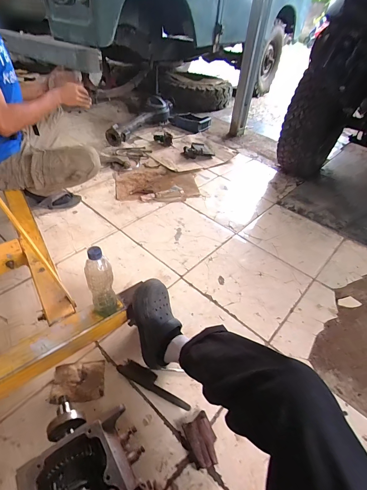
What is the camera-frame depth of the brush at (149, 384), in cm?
78.7
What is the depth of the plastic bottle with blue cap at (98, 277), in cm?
70.3
